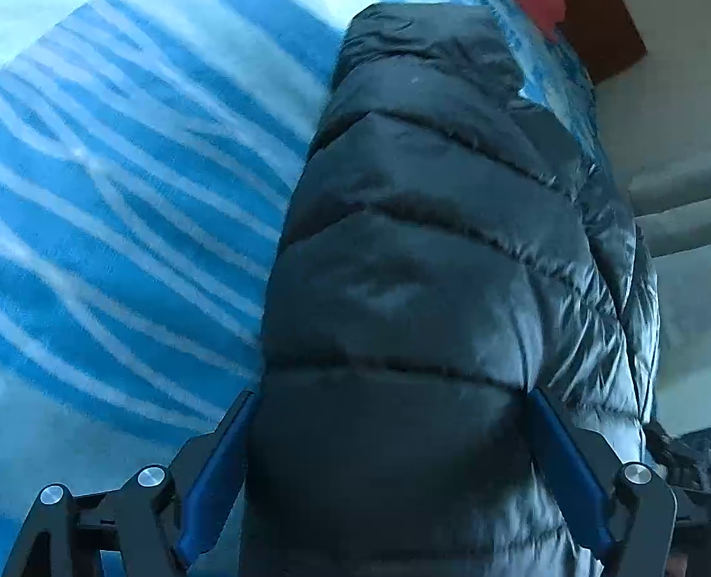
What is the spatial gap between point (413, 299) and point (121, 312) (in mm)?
88

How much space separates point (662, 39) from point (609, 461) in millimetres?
1976

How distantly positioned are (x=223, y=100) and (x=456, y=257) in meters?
0.115

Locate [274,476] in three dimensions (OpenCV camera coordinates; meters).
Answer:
(-0.023, 0.050, 0.095)

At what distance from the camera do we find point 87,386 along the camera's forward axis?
0.303ft

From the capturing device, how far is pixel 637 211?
2.814 ft

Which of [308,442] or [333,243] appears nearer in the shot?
[308,442]

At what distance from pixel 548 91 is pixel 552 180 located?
658 mm

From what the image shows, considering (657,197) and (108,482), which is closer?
(108,482)

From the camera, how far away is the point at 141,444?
100 millimetres

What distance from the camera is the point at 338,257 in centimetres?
11.4

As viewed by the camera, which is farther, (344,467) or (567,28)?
(567,28)

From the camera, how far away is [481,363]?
0.099 metres

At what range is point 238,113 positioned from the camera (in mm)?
149

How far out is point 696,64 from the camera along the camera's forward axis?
3.020ft

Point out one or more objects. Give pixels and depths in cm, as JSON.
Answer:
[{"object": "dark quilted puffer jacket", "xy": [429, 275], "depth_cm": 10.7}, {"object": "headboard", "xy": [595, 7], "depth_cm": 104.5}]

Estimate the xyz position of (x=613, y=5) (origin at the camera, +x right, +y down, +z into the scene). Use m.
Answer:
(1.006, -1.174, 1.015)

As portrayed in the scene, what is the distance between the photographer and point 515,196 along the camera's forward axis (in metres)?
0.126
